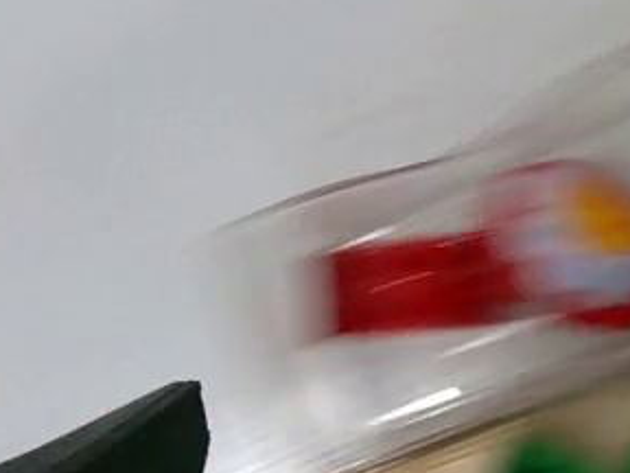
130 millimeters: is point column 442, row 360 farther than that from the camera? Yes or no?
Yes.
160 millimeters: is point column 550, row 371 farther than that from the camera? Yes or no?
Yes.
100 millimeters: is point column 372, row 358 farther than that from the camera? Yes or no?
Yes.
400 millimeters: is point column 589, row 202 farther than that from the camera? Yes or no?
No.
